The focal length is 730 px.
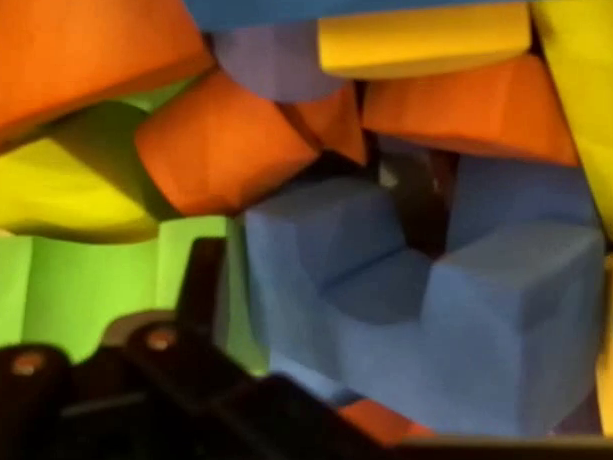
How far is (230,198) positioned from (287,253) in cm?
1.8

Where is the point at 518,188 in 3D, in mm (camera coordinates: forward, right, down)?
(164, 47, -9)

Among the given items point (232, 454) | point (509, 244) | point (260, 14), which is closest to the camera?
point (232, 454)

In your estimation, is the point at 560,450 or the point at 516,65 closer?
the point at 560,450

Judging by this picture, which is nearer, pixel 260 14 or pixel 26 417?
pixel 26 417

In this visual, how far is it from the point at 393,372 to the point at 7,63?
0.10 meters

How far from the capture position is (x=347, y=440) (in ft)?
0.29

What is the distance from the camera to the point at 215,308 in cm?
12.9

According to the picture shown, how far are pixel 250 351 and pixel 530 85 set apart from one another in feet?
0.29

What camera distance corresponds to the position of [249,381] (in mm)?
98

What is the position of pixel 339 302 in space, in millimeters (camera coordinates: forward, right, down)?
(165, 7, 16)

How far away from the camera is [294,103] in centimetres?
14.9

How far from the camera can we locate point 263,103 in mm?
150

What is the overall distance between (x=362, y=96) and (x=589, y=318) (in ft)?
0.22

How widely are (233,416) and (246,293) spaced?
86mm

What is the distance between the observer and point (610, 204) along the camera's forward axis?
0.15 m

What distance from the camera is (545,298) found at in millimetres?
144

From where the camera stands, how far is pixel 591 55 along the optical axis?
0.13m

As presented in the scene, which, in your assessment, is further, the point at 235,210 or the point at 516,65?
the point at 235,210

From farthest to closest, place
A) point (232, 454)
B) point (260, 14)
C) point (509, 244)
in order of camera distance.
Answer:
1. point (509, 244)
2. point (260, 14)
3. point (232, 454)

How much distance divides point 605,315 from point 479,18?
0.08 metres

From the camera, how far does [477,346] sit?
0.478 feet

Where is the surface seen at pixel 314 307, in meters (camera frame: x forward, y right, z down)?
(0.167, 0.002, 0.017)
